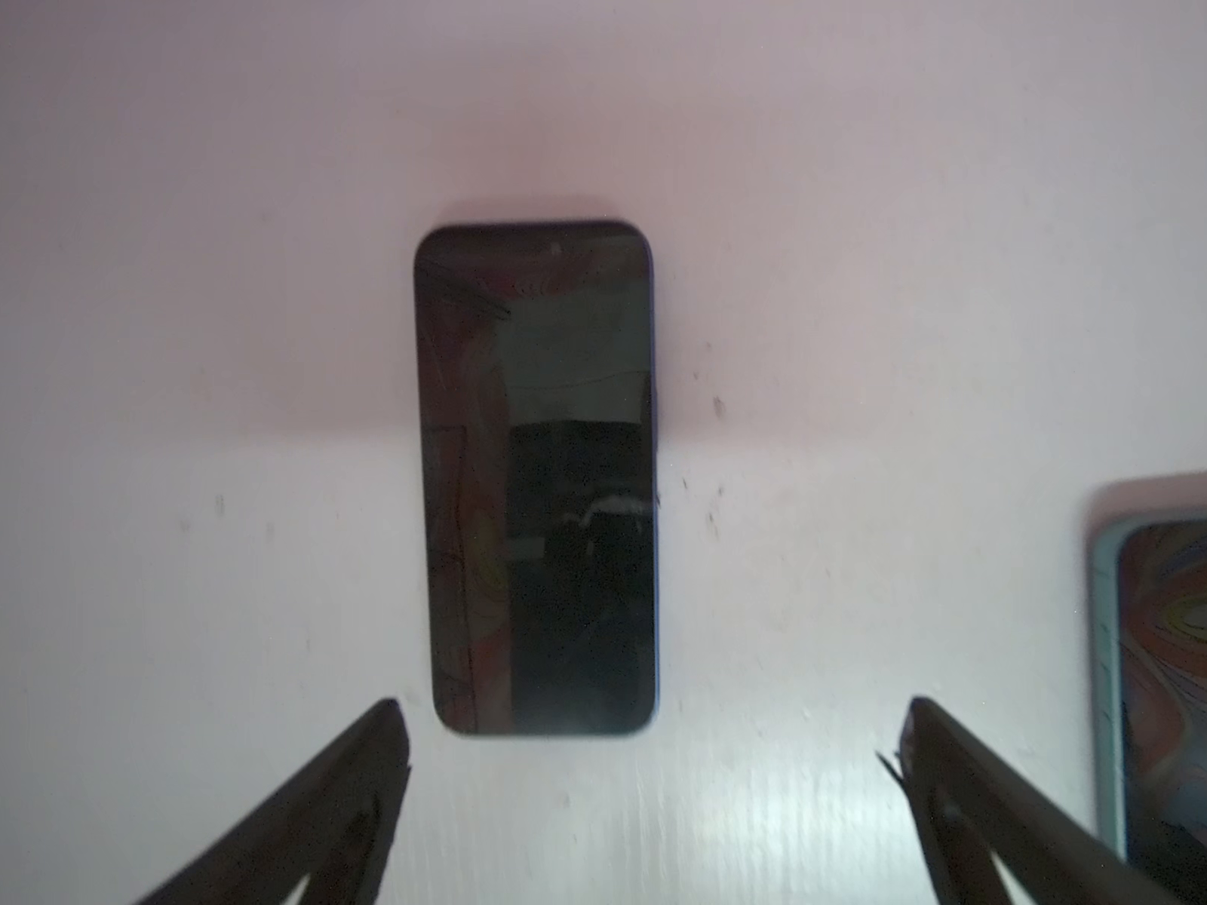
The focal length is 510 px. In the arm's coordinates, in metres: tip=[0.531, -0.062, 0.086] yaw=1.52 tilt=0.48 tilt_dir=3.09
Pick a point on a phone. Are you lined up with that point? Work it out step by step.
Phone: at (535, 296)
Where the gripper would land: (651, 624)
Gap right in the image ≈ -0.033 m
Gap up in the image ≈ 0.091 m
Image right, in the arm's axes = (cos(yaw), sin(yaw)) = (cos(1.52), sin(1.52)) = (0.051, 0.999)
Image up, in the arm's axes = (-sin(yaw), cos(yaw)) = (-0.999, 0.051)
Move = gap right × image right + gap up × image up = -0.033 × (0.051, 0.999) + 0.091 × (-0.999, 0.051) = (-0.093, -0.028) m
Goal = tip + move = (0.531, -0.062) + (-0.093, -0.028) = (0.438, -0.090) m
Length of the move = √((-0.093)² + (-0.028)²) = 0.097 m
Lined up (within 0.02 m)? 0.097 ≥ 0.02, so no
